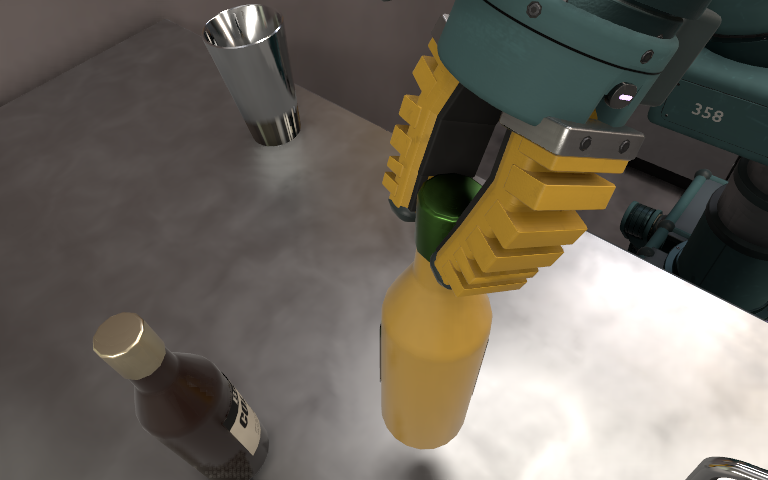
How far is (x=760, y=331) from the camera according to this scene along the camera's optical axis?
1.528ft

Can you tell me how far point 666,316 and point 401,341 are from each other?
0.337 metres

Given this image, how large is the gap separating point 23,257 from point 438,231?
1.954 ft

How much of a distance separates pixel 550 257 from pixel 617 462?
298 millimetres

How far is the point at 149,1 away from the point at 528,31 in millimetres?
965

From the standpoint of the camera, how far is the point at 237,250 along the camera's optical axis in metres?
0.585

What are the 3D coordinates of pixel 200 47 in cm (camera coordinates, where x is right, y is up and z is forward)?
(-30.1, 31.6, 86.7)

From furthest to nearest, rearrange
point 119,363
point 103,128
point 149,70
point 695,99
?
1. point 149,70
2. point 103,128
3. point 695,99
4. point 119,363

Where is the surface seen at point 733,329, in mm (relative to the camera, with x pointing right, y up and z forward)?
(311, -80, 469)

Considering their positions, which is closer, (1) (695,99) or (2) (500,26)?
(2) (500,26)

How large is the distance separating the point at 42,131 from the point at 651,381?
835 millimetres

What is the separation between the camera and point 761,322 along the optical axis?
0.471 m

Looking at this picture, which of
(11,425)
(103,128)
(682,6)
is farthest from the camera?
(103,128)

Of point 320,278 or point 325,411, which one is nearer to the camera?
point 325,411

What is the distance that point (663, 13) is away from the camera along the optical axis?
146 mm

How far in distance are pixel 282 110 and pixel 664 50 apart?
55.2cm

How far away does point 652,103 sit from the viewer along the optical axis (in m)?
0.198

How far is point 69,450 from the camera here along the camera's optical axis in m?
0.461

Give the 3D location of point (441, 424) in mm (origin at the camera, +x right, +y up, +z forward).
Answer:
(34, -110, 315)

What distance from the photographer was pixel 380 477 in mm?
422

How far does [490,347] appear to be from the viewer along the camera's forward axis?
1.582 feet

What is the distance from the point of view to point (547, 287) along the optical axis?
0.516 metres

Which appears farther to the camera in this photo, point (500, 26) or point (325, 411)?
point (325, 411)
